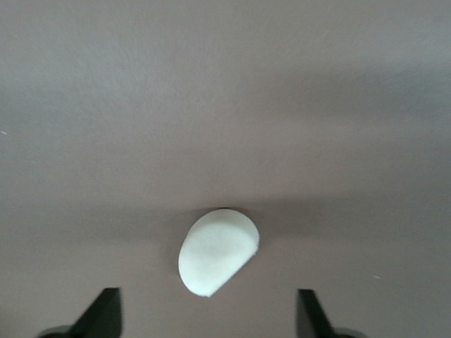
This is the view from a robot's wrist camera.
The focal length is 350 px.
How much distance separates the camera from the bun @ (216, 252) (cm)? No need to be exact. about 25 centimeters
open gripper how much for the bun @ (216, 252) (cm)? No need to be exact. about 7 centimeters
